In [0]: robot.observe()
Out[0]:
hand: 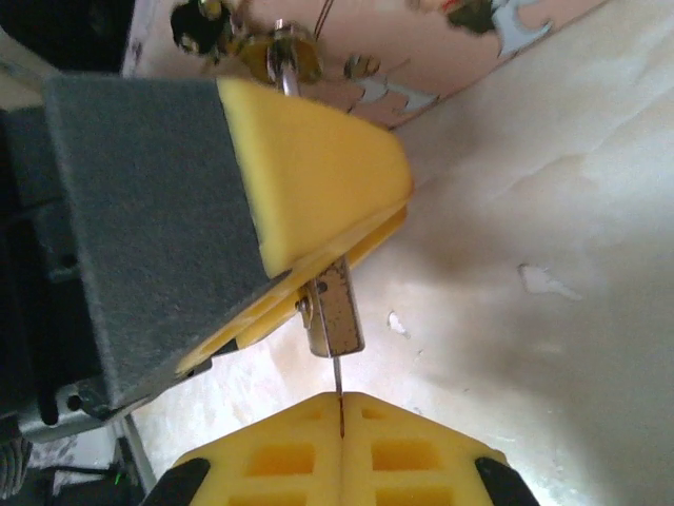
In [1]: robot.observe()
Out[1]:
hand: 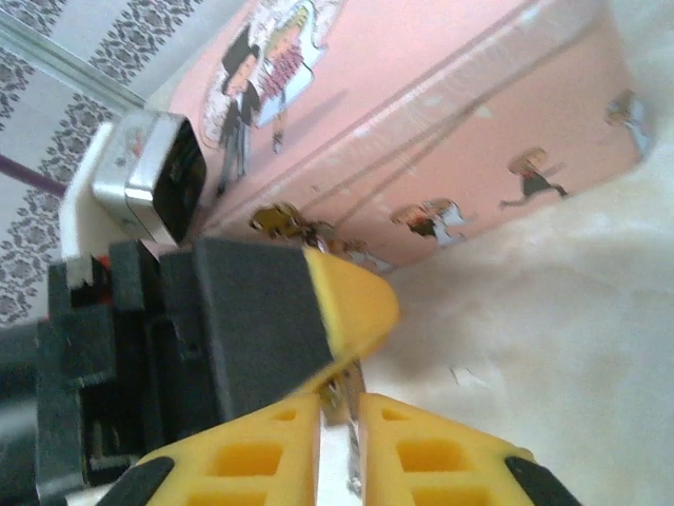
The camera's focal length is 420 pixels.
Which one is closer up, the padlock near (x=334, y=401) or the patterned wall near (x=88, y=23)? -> padlock
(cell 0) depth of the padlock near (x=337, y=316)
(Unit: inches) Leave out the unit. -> 3.5
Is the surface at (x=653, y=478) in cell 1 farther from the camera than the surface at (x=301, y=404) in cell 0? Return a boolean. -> True
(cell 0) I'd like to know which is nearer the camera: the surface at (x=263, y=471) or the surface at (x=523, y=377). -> surface at (x=263, y=471)
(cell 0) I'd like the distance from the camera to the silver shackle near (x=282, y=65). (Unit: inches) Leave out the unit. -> 3.9
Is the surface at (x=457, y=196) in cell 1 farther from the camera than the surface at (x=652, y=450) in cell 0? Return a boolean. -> True
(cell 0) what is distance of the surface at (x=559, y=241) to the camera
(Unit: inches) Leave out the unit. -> 3.8
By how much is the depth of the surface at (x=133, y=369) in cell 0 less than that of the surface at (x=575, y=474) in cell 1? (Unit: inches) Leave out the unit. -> 2.4
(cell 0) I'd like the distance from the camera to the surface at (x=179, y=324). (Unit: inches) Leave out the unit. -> 2.7
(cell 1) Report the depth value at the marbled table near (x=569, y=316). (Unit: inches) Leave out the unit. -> 5.8
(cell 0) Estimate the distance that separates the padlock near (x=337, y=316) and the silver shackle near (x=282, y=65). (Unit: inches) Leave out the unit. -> 2.4
